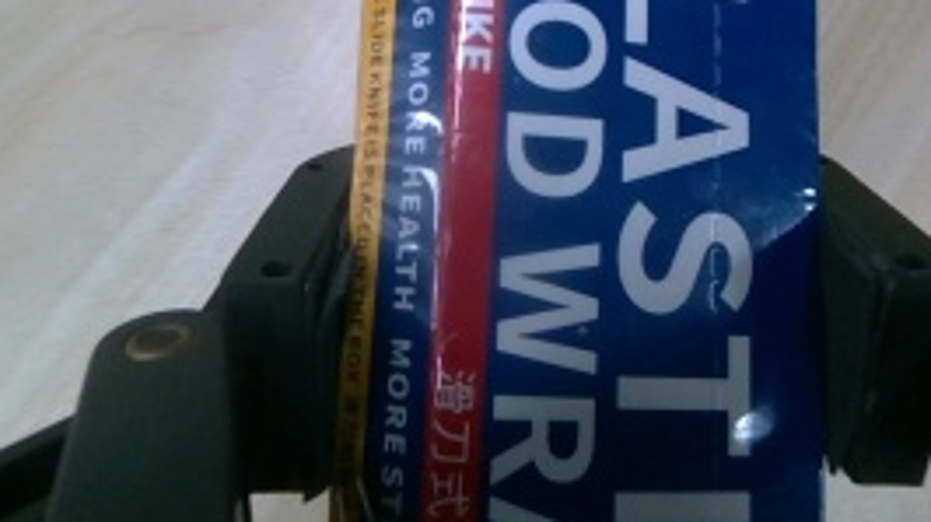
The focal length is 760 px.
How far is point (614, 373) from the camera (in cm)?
7.6
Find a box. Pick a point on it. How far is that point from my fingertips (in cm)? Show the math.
Where the fingertips would meet: at (551, 201), depth ~ 11.4 cm
Box: at (582, 415), depth ~ 7.5 cm
Ahead = object depth - fingertip depth = 7.5 - 11.4 = -3.9 cm
Right of the fingertips ~ 0.0 cm
Down from the fingertips ~ 1.9 cm
Straight-line distance = sqrt(ahead**2 + right**2 + down**2) = sqrt((-3.9)**2 + 0.0**2 + 1.9**2) = 4.3 cm
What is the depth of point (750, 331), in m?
0.078
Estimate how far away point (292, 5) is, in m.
0.152
